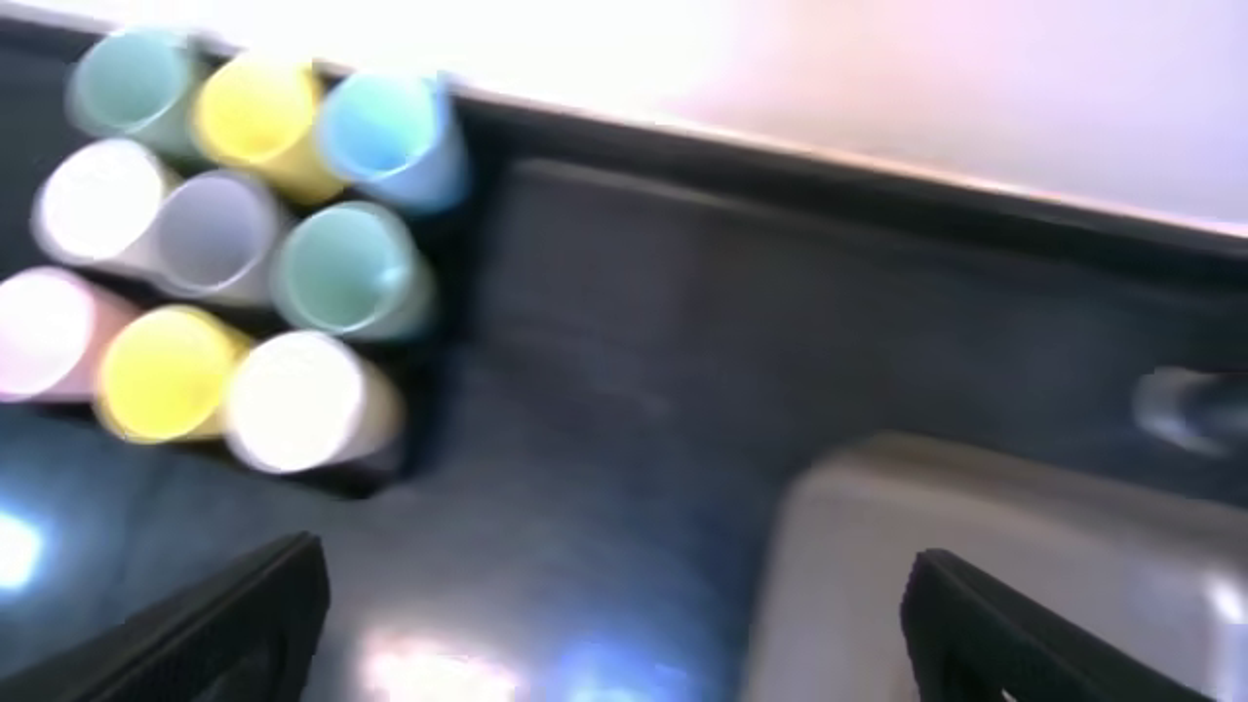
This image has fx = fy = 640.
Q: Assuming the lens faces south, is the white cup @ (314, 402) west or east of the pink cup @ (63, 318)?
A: west
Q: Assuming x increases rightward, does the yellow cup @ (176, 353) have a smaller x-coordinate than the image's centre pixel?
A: yes
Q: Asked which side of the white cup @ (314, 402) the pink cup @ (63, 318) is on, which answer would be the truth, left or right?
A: left
